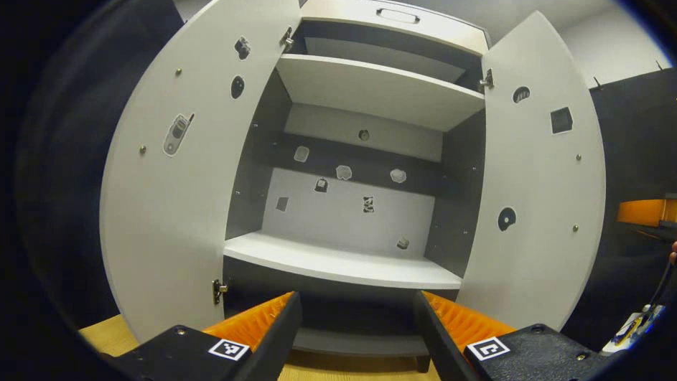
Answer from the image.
Prompt: The cabinet at (x=362, y=161) and pixel (x=438, y=324): which is further from the camera?
Response: The cabinet at (x=362, y=161)

Prompt: depth of pixel (x=184, y=98)
Response: 19.4 centimetres

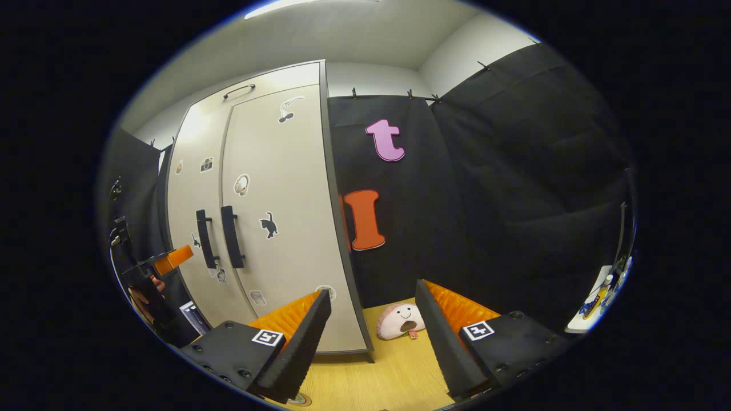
Prompt: The pink plush toy at (x=400, y=321) and pixel (x=346, y=80): which is further from the camera?
Response: Pixel (x=346, y=80)

Prompt: depth of pixel (x=378, y=272)
Response: 88.7 centimetres

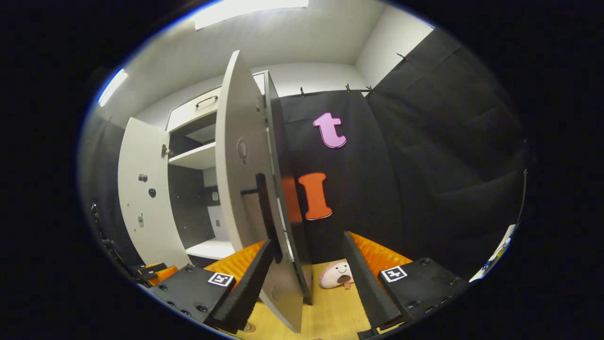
Prompt: Pixel (x=207, y=217) and pixel (x=392, y=144): which is further from the camera?
Response: Pixel (x=392, y=144)

Prompt: depth of the small plush toy at (x=336, y=275)
Response: 51.9 centimetres

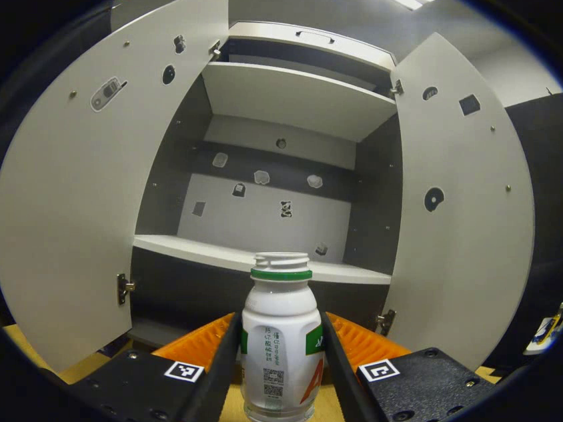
Prompt: Pixel (x=295, y=169) and pixel (x=131, y=91): which is further from the camera?
Response: Pixel (x=295, y=169)

Prompt: depth of pixel (x=108, y=267)
Response: 21.3 centimetres

